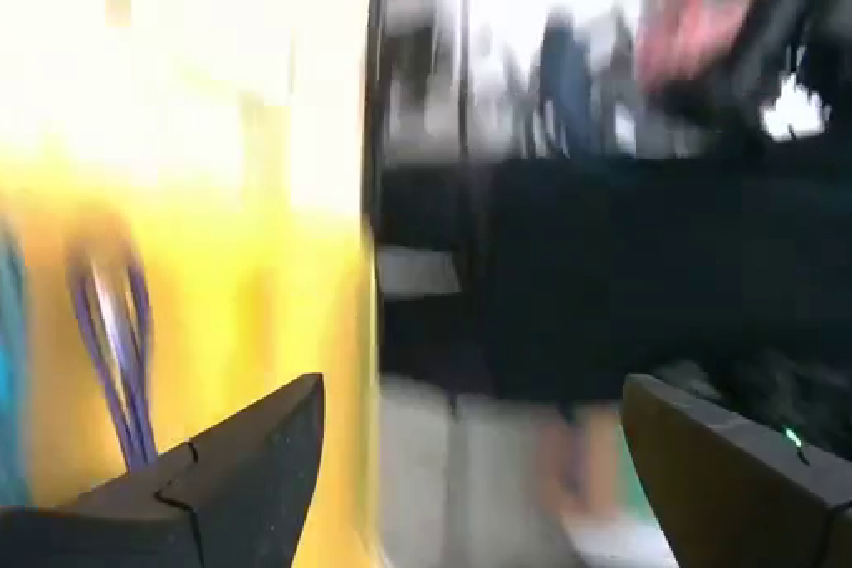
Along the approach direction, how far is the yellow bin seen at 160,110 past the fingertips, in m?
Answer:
The yellow bin seen at 160,110: 0.139 m.
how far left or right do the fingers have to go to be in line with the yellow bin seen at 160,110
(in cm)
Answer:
Looks like 12.2 cm to the left.
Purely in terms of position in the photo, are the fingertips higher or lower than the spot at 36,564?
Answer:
In the photo, the fingertips appear higher than the spot at 36,564.
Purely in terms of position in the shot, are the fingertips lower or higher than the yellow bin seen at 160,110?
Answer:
In the shot, the fingertips appear lower than the yellow bin seen at 160,110.
